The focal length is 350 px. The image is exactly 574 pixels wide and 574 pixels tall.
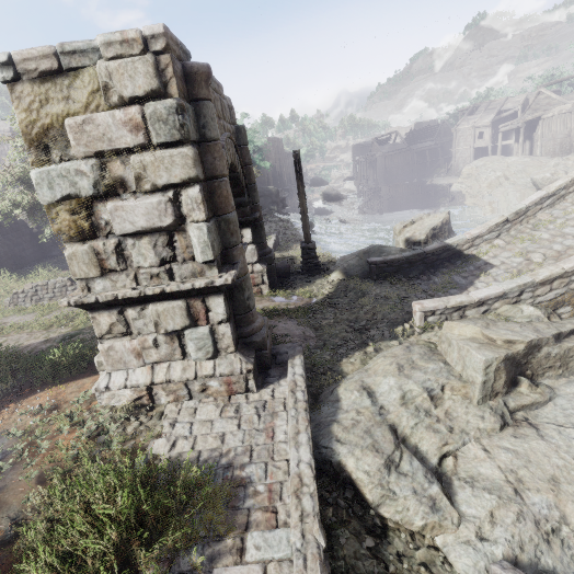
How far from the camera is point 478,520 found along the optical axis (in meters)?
4.74

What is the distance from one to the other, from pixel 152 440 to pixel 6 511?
1.95 metres

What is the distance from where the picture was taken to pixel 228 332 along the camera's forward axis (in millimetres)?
6421

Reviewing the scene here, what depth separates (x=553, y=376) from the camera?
747 cm

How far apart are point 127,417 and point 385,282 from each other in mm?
8487

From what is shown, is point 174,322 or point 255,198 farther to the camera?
point 255,198

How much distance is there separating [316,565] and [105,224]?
17.8 feet

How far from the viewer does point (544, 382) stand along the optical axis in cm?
740

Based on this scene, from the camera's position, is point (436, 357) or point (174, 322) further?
point (436, 357)

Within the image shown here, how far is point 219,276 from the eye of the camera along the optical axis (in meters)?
5.91

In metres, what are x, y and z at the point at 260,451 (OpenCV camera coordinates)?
(-0.41, 2.44, 5.38)

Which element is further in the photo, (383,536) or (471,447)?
(471,447)

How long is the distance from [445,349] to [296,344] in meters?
3.20

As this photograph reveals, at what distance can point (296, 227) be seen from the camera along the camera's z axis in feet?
100

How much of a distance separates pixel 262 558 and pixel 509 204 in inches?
1278

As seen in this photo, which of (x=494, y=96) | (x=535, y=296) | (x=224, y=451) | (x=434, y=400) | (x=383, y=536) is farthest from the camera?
(x=494, y=96)

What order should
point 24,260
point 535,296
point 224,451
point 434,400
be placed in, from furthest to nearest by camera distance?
point 24,260 → point 535,296 → point 434,400 → point 224,451

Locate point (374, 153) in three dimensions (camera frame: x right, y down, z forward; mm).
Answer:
(17404, -26918, 69581)

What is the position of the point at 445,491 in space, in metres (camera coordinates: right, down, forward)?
(2.20, 2.84, 5.16)

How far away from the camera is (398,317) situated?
9464 millimetres

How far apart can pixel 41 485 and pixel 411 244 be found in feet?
58.8

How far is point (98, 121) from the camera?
4.98m

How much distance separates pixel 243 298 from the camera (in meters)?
6.89
